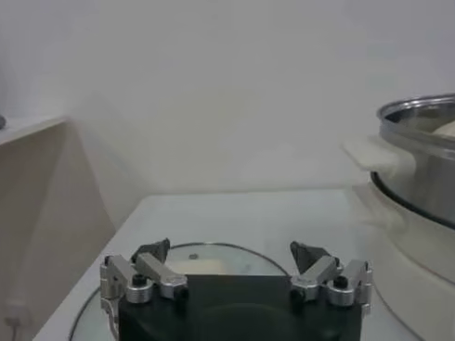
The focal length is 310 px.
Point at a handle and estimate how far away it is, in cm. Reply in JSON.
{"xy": [376, 156], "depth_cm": 28.9}
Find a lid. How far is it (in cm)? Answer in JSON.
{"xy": [221, 258], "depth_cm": 48.1}
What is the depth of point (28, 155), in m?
0.77
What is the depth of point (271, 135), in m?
0.67
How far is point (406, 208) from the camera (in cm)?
28.4
